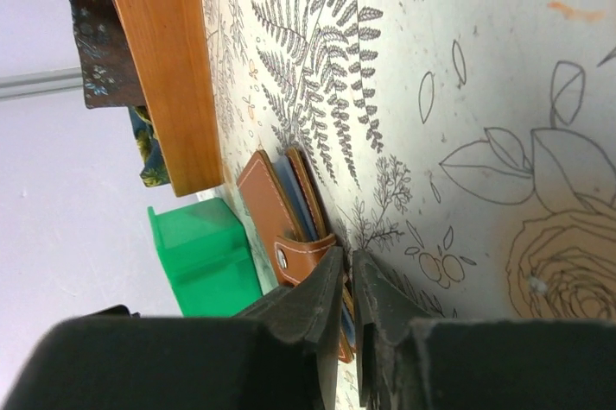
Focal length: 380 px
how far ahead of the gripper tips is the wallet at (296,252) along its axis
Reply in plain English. Close to 0.8 cm.
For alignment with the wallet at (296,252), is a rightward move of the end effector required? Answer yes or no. no
